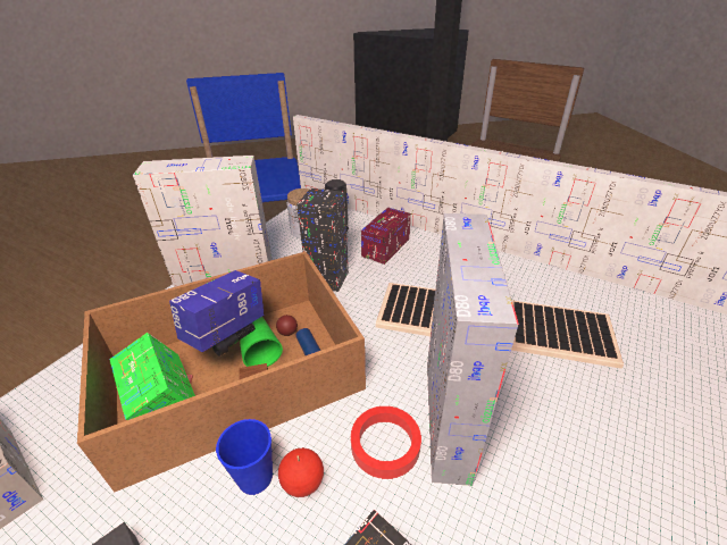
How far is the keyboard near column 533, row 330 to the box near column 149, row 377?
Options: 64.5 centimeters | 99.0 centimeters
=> 64.5 centimeters
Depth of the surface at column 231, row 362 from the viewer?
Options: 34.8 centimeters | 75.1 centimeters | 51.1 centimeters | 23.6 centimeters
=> 75.1 centimeters
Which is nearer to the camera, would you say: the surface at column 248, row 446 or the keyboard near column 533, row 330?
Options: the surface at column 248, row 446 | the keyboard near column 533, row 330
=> the surface at column 248, row 446
